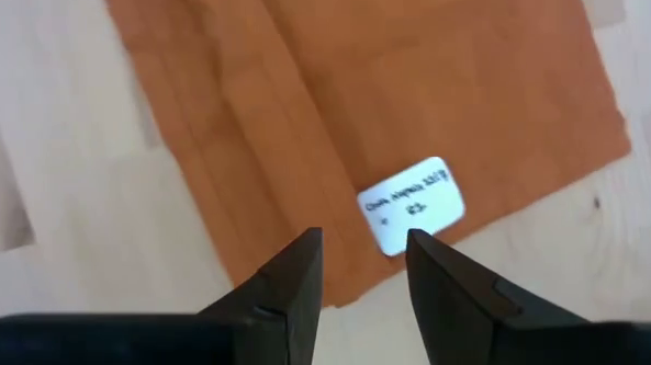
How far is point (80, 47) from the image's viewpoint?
0.178m

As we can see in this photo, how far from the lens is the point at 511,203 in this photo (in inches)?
7.42

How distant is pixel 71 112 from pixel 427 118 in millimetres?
181

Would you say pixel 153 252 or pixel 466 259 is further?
pixel 153 252

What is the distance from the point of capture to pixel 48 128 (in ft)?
0.591

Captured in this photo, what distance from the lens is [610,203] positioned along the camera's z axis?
190mm

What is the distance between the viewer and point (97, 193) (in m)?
0.183

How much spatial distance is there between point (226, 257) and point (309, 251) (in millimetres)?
113

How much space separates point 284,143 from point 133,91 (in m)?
0.080

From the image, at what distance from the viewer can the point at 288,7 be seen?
7.03 inches

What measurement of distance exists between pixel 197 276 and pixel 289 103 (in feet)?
0.334

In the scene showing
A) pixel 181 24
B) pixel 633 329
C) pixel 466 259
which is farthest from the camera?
pixel 181 24

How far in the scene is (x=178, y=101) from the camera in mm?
181

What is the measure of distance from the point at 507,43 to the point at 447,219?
0.098 m

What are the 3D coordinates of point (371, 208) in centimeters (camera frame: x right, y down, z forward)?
(2.4, 1.4, 18.6)

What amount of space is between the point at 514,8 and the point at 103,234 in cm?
24.3

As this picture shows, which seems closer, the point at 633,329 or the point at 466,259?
the point at 633,329

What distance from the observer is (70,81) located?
17.9cm

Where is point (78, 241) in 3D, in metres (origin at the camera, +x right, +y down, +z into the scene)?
(-0.127, 0.030, 0.184)

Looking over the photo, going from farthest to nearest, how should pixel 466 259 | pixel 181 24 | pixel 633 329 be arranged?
1. pixel 181 24
2. pixel 466 259
3. pixel 633 329

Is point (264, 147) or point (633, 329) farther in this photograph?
point (264, 147)

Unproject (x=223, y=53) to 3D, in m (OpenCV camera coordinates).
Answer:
(-0.051, -0.065, 0.179)

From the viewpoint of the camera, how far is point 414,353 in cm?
19.2
